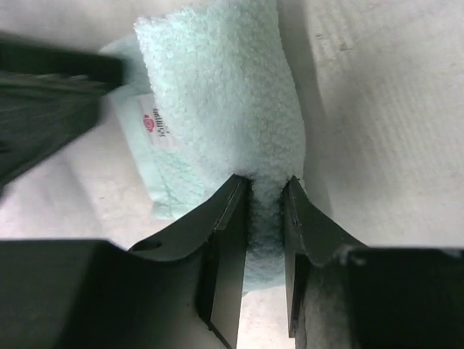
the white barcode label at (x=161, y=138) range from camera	7.3 inches
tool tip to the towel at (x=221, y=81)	1.8 inches
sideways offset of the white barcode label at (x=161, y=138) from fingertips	Left by 2.3 inches
